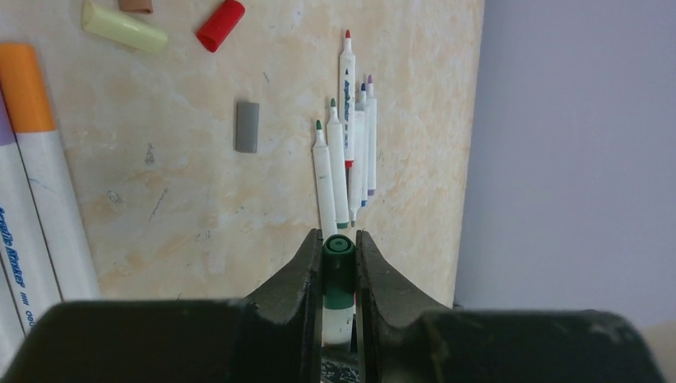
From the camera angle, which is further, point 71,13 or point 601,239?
point 601,239

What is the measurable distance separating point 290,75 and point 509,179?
1.920 ft

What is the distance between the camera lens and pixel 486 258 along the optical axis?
28.96 inches

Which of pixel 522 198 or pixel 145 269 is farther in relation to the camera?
pixel 522 198

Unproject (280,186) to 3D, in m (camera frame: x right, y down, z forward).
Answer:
(-0.041, -0.004, 0.255)

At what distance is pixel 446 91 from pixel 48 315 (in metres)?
0.536

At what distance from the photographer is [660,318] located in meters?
0.585

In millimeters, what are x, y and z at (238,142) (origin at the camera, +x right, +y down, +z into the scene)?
(-60, -29, 213)

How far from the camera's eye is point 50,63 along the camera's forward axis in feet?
0.450

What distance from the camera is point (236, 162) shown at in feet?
0.718

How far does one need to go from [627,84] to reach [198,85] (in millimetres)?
689

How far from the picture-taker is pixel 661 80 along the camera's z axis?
556mm

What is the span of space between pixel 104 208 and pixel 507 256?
721mm

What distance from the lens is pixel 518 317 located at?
0.033 m

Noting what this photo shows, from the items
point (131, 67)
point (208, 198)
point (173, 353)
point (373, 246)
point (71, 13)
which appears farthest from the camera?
point (208, 198)

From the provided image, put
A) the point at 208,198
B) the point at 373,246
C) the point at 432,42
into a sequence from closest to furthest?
the point at 373,246, the point at 208,198, the point at 432,42

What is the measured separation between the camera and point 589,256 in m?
0.633

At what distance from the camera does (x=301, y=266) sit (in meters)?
0.098

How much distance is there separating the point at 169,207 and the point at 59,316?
16.5 cm

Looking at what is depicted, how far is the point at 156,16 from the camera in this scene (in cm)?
16.7

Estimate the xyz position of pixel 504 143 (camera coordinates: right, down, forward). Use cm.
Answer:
(32.8, -9.4, 69.5)

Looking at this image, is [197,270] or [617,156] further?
[617,156]

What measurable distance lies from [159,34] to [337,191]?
7.02 inches
